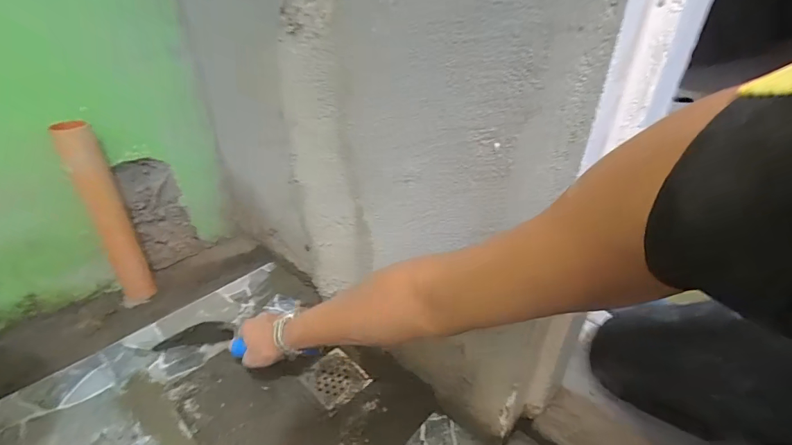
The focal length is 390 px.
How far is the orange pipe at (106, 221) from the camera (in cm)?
71.2
